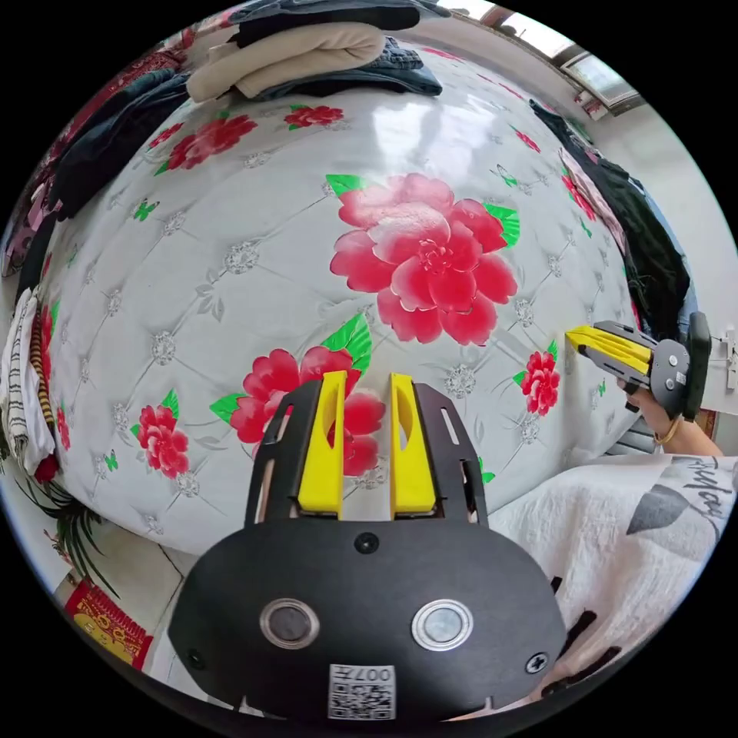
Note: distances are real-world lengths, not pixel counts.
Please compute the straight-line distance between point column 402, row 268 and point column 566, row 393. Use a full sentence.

The distance separating point column 402, row 268 and point column 566, row 393 is roughly 25.3 cm.

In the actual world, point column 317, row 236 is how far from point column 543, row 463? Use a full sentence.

The estimated distance from point column 543, row 463 to point column 317, row 236 is 34.8 cm.

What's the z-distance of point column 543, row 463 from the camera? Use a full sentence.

Point column 543, row 463 sits 20.5 cm from the camera.

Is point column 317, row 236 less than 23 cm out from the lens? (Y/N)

Y.

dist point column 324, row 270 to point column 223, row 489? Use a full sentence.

The Euclidean distance from point column 324, row 270 to point column 223, row 489 measures 21.2 cm.

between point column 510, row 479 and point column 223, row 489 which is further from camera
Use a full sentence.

Measured from the camera, the farther of point column 510, row 479 and point column 223, row 489 is point column 510, row 479.

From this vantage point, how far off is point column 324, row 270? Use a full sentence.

Judging by eye, point column 324, row 270 is 16.1 cm from the camera.

